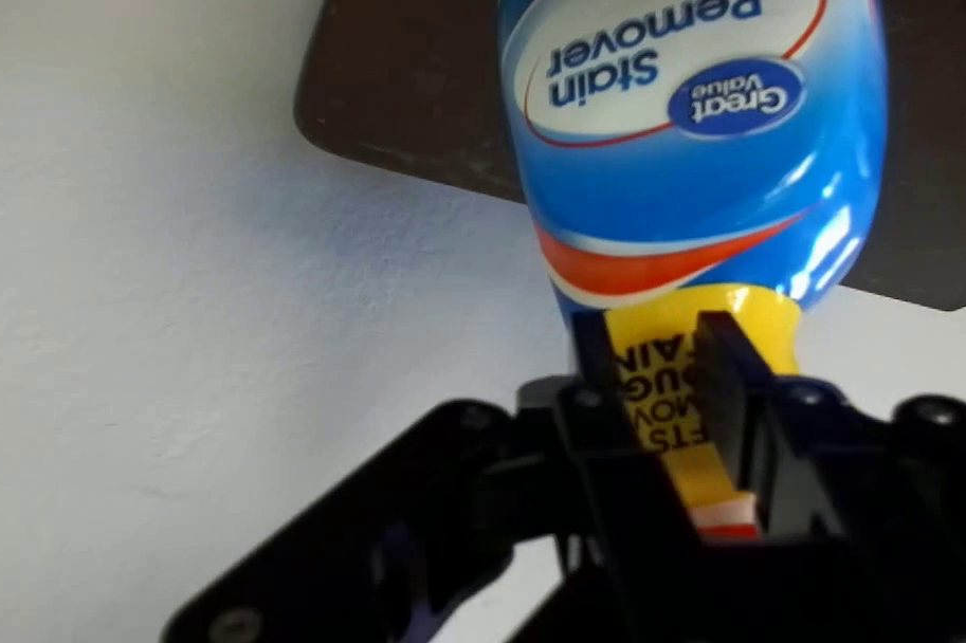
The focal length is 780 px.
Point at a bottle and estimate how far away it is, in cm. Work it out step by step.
Location: (692, 28)
Edge pixels: (529, 206), (874, 206)
Size in the image = 874 − 529 = 345 px
True size ≈ 8.0 cm
Depth = focal length × true size / size in the image = 780 × 8.0 / 345 = 18.1 cm
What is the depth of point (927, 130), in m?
0.377
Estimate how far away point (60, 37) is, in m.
0.613
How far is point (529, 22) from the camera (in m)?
0.201
